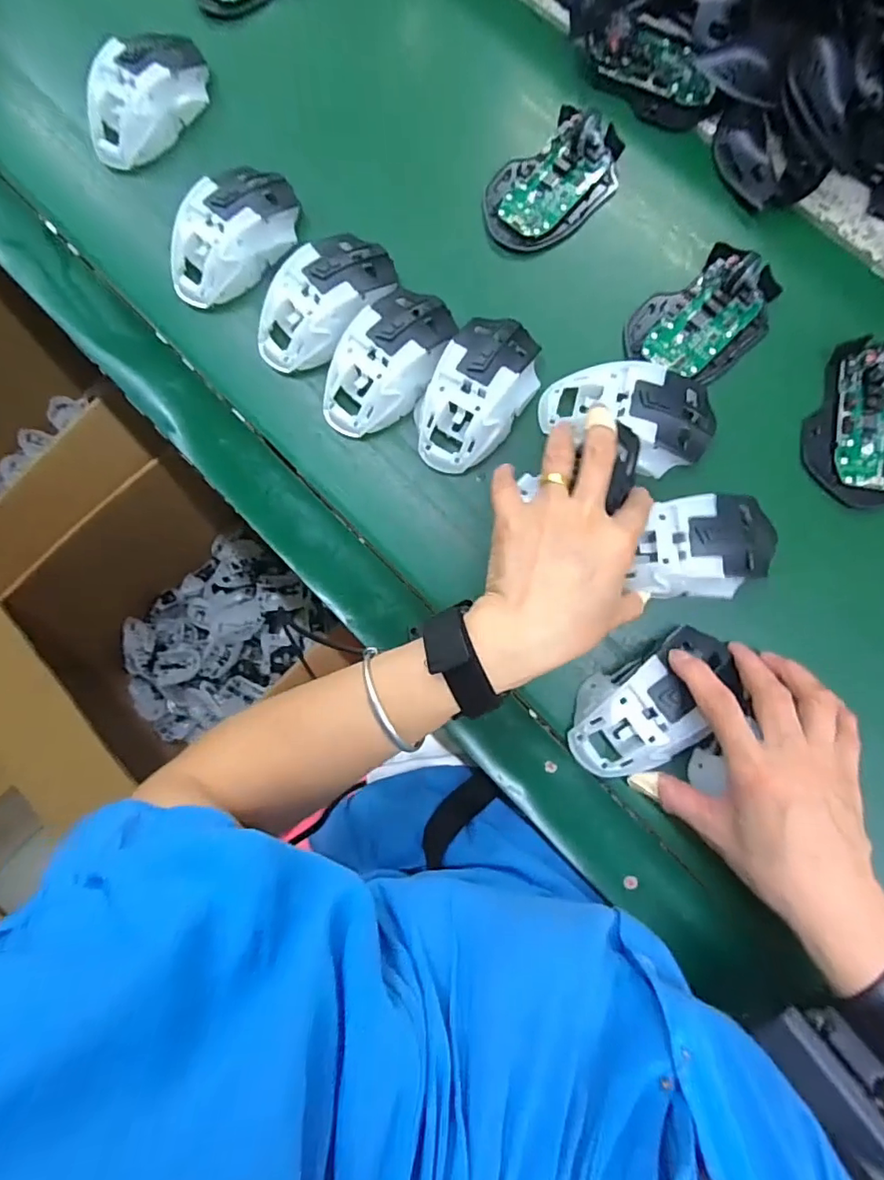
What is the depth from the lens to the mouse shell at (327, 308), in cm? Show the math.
Edge pixels: (377, 244), (267, 365)
Real size parallel to the image plane ≈ 12.0 cm
Size in the image = √((377 − 267)² + (365 − 244)²) = 164 px
Focal length ≈ 550 px
Distance from the camera = focal length × real size / size in the image = 550 × 12.0 / 164 = 40.2 cm
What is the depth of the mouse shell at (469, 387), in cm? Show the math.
Edge pixels: (519, 323), (425, 465)
Real size parallel to the image plane ≈ 12.0 cm
Size in the image = √((519 − 425)² + (465 − 323)²) = 170 px
Distance from the camera = focal length × real size / size in the image = 550 × 12.0 / 170 = 38.8 cm
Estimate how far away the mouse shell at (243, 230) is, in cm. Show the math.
Edge pixels: (234, 169), (234, 300)
Real size parallel to the image plane ≈ 9.9 cm
Size in the image = 300 − 169 = 131 px
Distance from the camera = focal length × real size / size in the image = 550 × 9.9 / 131 = 41.6 cm
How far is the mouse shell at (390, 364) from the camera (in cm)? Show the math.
Edge pixels: (421, 294), (344, 436)
Real size parallel to the image plane ≈ 11.6 cm
Size in the image = √((421 − 344)² + (436 − 294)²) = 162 px
Distance from the camera = focal length × real size / size in the image = 550 × 11.6 / 162 = 39.4 cm
